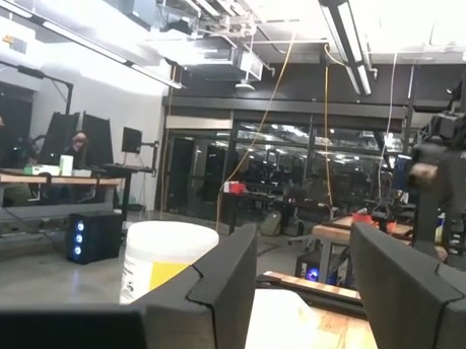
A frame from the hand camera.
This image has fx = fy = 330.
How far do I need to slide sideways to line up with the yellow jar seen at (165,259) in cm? 13.1 to the left
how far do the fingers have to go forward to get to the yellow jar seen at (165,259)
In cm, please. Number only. 20.5
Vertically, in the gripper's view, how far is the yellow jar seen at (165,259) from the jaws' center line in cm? 14.6 down
